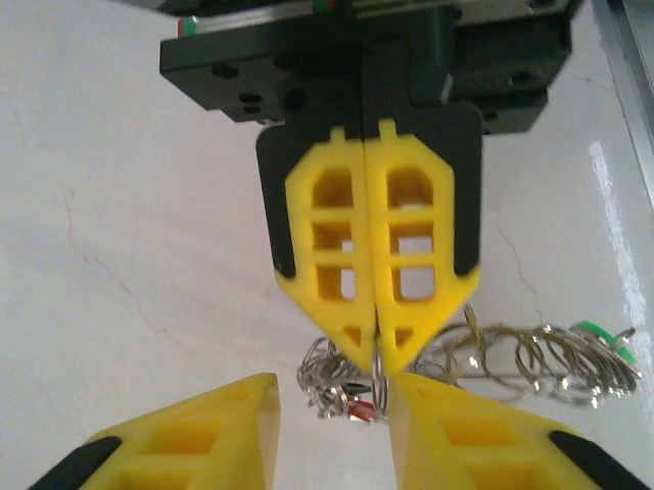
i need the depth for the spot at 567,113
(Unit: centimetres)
roughly 26.6 cm
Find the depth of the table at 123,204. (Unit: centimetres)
roughly 37.8 cm
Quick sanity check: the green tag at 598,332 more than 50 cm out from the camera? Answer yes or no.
no
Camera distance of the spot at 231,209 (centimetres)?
roughly 33.6 cm
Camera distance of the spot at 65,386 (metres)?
roughly 0.345 m
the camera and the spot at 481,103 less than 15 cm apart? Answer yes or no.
yes
